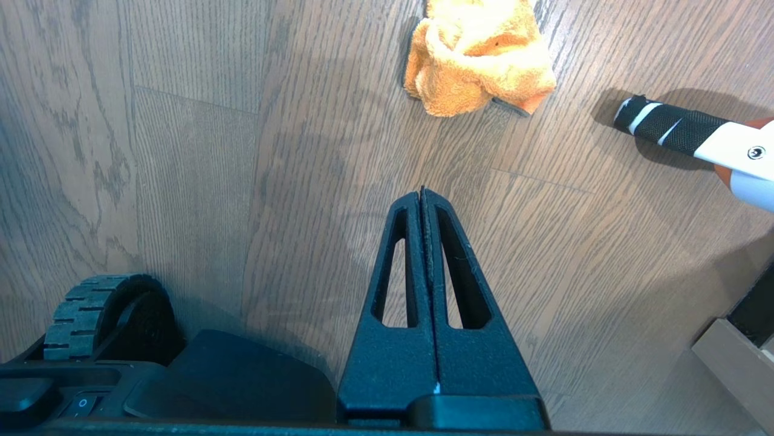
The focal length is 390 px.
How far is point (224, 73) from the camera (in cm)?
39.5
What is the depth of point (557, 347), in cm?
53.1
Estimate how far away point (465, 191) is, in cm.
43.7
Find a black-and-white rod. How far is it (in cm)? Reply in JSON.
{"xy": [670, 130], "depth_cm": 31.4}
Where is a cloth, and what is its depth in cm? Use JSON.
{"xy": [478, 57], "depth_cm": 31.6}
